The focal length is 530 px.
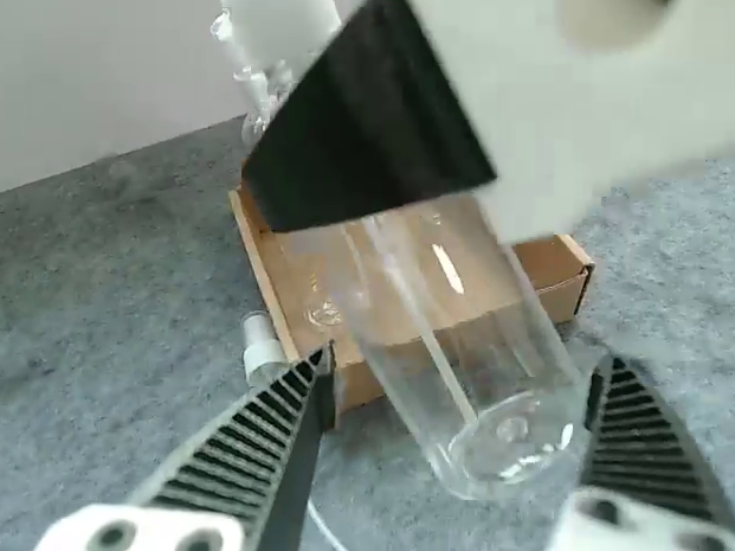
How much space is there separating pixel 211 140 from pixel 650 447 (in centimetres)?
40.8

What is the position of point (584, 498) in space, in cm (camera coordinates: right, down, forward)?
(3.1, 3.2, 7.7)

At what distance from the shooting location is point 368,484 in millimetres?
238

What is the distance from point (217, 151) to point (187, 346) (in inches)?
7.28

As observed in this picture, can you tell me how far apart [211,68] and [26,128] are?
14.4 cm

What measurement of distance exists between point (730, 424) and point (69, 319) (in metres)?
0.35

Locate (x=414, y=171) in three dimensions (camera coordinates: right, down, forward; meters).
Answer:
(0.005, -0.011, 0.058)

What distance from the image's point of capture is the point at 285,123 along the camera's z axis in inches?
2.75

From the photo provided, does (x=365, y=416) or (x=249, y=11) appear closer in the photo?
(x=249, y=11)

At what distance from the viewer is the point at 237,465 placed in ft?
0.30

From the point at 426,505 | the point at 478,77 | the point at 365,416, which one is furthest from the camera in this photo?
the point at 365,416

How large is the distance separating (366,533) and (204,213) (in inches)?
9.47

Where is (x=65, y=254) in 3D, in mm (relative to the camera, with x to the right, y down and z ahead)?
(-203, -14, 362)

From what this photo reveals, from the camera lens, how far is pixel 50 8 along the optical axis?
0.36m

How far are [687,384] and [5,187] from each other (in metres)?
0.48

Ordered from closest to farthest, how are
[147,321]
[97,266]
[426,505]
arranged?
[426,505] < [147,321] < [97,266]

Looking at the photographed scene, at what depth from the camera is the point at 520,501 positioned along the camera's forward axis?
0.23 metres

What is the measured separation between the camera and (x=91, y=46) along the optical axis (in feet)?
1.25

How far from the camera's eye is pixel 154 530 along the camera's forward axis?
0.238 feet

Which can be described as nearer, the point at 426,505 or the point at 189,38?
the point at 426,505

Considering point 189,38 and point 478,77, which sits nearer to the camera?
point 478,77

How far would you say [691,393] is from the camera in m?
0.25

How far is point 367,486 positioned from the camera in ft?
0.78
